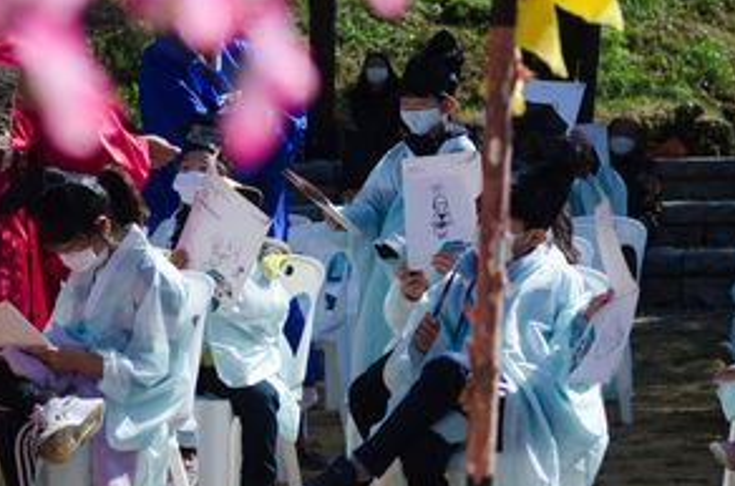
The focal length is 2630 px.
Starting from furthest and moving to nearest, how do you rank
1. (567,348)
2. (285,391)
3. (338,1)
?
(338,1)
(285,391)
(567,348)

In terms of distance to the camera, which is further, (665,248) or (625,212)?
(665,248)

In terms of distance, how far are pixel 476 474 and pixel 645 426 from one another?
24.7 feet

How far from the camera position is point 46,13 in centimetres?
244

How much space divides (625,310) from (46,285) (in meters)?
1.85

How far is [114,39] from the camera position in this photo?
65.3 ft

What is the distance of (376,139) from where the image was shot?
527 inches

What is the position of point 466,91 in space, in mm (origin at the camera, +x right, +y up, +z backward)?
(796, 1210, -21082)

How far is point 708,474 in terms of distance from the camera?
10.1 meters

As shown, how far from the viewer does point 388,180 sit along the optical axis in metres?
10.00

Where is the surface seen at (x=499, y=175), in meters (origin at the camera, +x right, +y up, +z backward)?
(0.20, 0.11, -4.08)

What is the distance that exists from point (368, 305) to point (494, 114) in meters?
5.85

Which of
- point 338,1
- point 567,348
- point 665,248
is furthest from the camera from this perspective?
point 338,1

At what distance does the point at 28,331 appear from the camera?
741 cm

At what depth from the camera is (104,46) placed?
783 inches

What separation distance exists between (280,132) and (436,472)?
2919 mm

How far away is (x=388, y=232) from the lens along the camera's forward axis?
986cm

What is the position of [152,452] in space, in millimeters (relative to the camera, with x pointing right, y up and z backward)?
(-612, -595, -7570)

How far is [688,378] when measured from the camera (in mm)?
13073

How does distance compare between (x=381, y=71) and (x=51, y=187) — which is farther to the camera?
(x=381, y=71)

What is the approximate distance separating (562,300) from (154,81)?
2952 millimetres

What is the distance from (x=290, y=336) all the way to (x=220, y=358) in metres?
0.92

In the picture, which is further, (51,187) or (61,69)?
(51,187)
